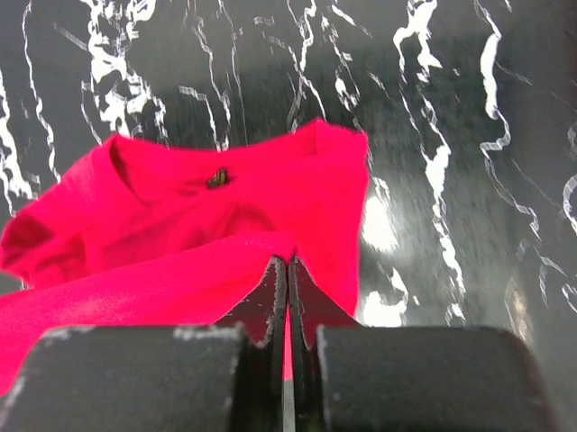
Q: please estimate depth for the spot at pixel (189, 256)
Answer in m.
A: about 0.18 meters
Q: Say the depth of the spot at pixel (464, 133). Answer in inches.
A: about 9 inches
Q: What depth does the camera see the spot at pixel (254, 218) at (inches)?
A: about 9 inches
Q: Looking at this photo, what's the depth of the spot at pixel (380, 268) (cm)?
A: about 25 centimeters
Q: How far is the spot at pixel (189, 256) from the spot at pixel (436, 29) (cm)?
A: about 20 centimeters
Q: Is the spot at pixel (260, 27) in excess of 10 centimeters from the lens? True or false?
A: true
